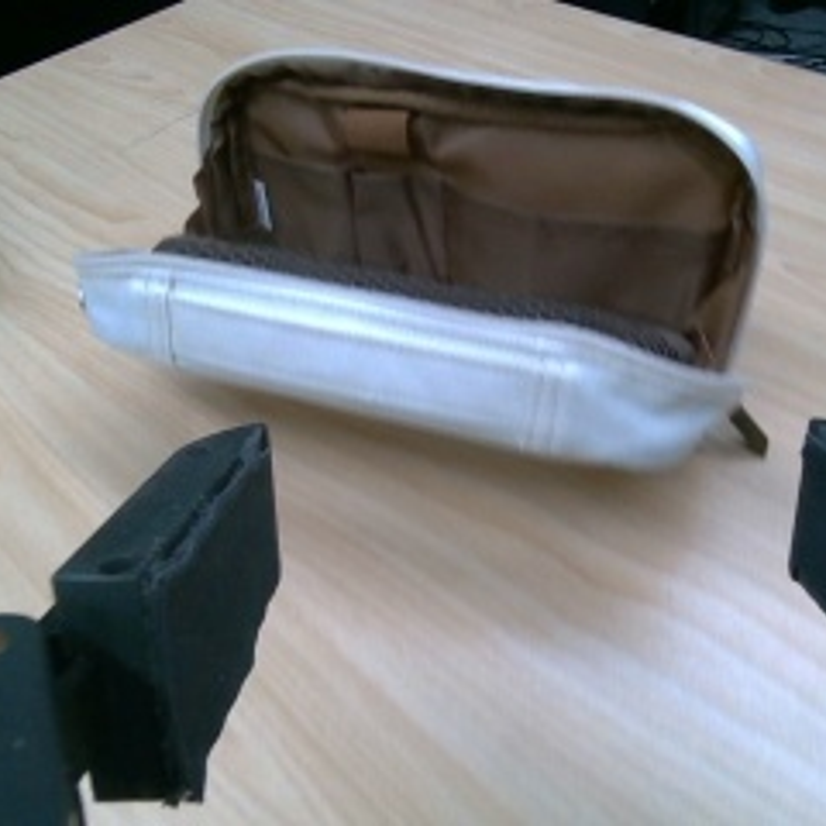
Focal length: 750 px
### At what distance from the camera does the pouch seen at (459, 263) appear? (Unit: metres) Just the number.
0.307

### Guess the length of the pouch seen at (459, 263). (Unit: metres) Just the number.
0.212

